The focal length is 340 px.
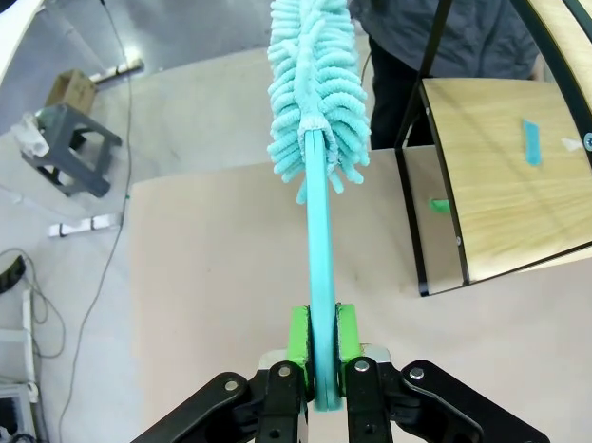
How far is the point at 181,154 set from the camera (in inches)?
60.92

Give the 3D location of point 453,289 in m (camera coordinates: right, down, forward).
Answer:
(0.201, 0.087, 0.404)

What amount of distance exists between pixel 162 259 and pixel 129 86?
1705 millimetres

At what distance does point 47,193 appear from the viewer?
159.5 centimetres

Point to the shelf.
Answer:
(497, 183)

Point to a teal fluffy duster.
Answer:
(315, 80)

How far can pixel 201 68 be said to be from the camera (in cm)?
168.4

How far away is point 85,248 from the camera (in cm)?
145.9

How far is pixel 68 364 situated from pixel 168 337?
1385 mm

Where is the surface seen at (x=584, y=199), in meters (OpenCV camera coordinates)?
(0.285, -0.023, 0.255)

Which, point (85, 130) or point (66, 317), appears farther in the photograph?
point (85, 130)

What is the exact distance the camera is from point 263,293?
0.43 m

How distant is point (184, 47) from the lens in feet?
5.76

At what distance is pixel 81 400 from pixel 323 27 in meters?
1.78

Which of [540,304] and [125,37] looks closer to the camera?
[540,304]

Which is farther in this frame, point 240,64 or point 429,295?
point 240,64

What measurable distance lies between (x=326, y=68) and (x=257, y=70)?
63.21 inches

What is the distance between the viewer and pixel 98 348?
1.32 metres

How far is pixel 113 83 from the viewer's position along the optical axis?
176.2 centimetres
